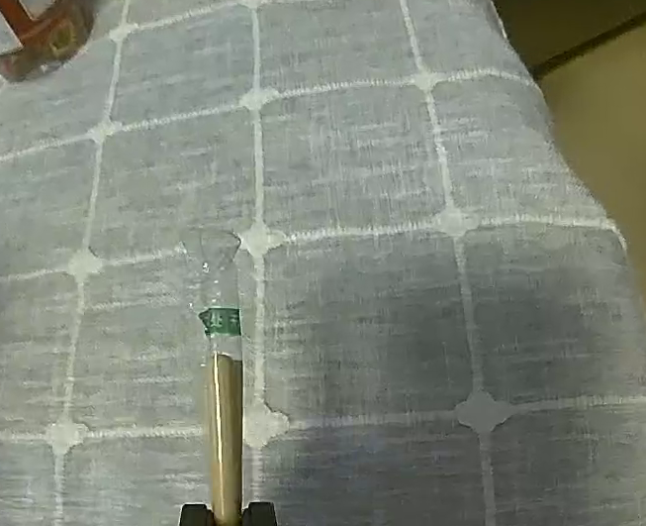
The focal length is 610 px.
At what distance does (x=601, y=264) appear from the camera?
20.3cm

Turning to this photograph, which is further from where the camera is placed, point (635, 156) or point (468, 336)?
point (635, 156)

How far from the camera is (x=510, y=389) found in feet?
0.606

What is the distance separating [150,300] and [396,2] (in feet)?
0.602

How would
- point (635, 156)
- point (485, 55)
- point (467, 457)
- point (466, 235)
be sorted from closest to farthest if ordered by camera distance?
point (467, 457)
point (466, 235)
point (485, 55)
point (635, 156)

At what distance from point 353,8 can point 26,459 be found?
0.246 metres

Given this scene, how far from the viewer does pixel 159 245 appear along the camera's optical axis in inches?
9.04

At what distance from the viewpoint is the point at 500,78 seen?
0.806 feet

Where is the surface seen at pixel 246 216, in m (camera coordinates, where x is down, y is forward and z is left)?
(-0.018, 0.230, 0.028)

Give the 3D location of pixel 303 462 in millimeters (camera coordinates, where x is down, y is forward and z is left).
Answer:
(61, 182, 5)

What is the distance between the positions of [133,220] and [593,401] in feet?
0.601

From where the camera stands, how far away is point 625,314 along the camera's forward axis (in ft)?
0.635

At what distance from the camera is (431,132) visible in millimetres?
237

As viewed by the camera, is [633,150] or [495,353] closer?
[495,353]

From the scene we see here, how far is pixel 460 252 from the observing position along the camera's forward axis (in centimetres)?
21.1

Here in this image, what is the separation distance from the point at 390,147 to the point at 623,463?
5.59 inches

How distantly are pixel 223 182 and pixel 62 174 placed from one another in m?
0.078

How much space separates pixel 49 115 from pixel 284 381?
0.609 feet

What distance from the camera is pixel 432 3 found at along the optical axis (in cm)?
27.5

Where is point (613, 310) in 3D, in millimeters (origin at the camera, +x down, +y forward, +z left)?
(13, 194, -101)

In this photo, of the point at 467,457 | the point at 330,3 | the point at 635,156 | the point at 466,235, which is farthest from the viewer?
the point at 635,156

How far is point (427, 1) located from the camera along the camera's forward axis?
275mm
